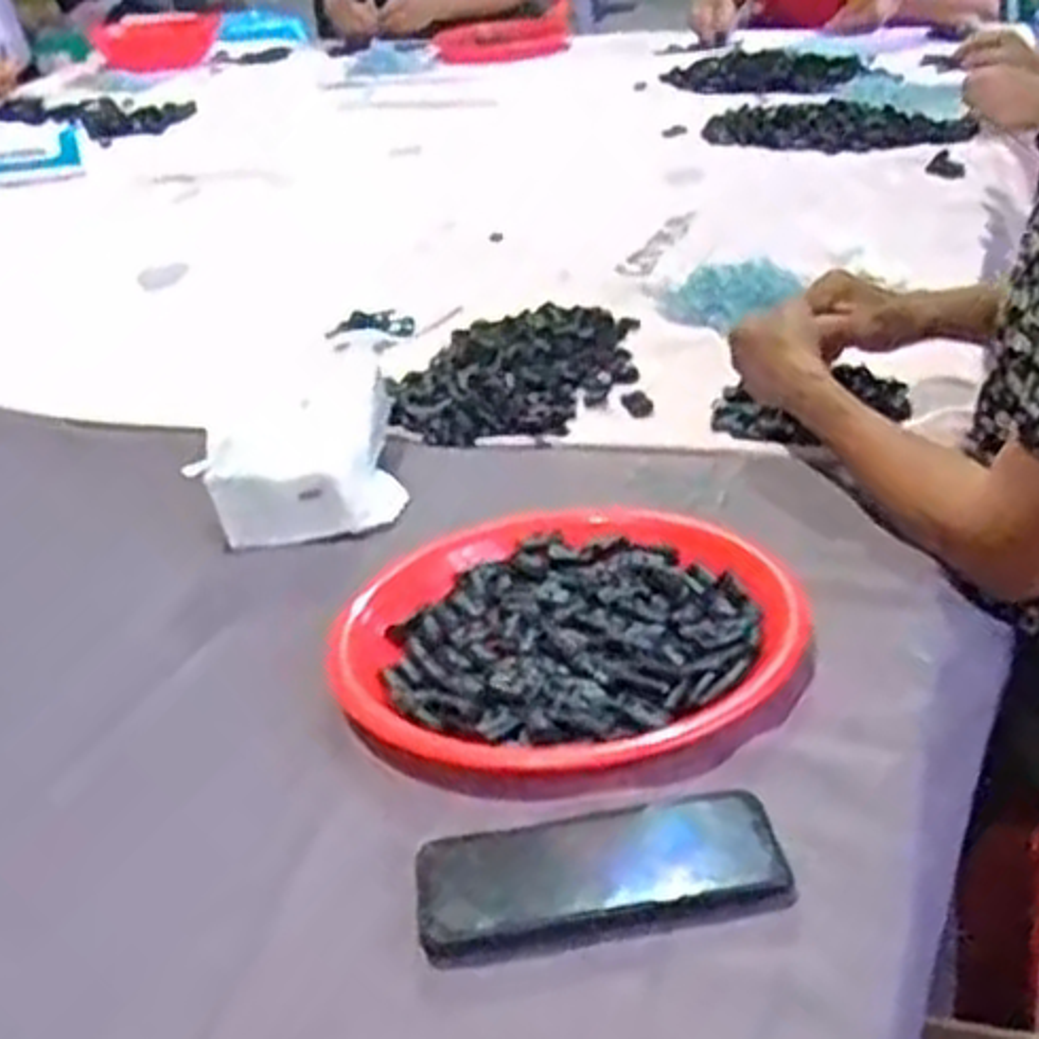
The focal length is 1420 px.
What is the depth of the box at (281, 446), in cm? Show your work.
Opposite edges: (181, 470), (387, 427)
Physical size across the line of sight ≈ 14.7 cm
Apparent size = √((387 − 181)² + (470 − 427)²) = 210 px
Depth = focal length × physical size ÷ apparent size = 1420 × 14.7 ÷ 210 = 99.4 cm
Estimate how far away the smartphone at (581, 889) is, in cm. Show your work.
Opposite edges: (417, 911), (782, 848)
Physical size across the line of sight ≈ 16.6 cm
Apparent size = √((782 − 417)² + (911 − 848)²) = 370 px
Depth = focal length × physical size ÷ apparent size = 1420 × 16.6 ÷ 370 = 63.7 cm
